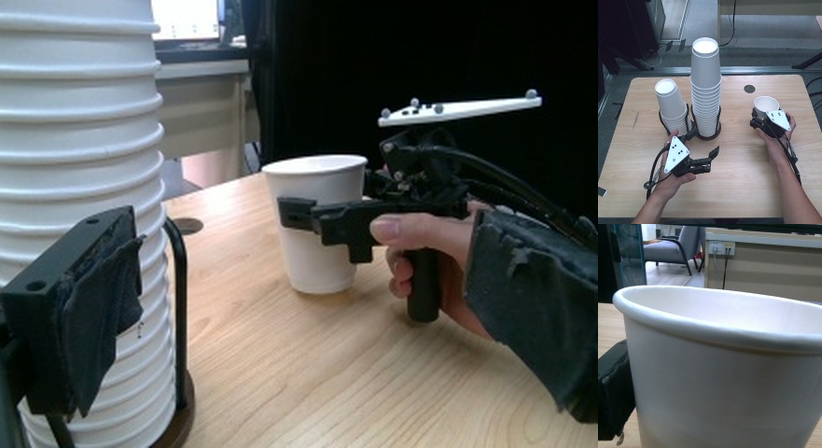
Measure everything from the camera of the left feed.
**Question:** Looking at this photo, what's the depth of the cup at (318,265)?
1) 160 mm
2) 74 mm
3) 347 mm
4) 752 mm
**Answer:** 3

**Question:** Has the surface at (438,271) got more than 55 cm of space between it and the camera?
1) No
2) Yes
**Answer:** 1

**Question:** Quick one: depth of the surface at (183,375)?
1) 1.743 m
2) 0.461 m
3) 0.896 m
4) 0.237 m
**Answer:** 4

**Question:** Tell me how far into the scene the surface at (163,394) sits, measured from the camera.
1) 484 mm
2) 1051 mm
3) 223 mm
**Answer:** 3

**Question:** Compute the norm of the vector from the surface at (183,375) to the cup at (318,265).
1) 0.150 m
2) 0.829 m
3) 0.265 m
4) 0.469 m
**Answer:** 1

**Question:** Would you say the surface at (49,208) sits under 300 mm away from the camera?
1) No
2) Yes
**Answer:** 2

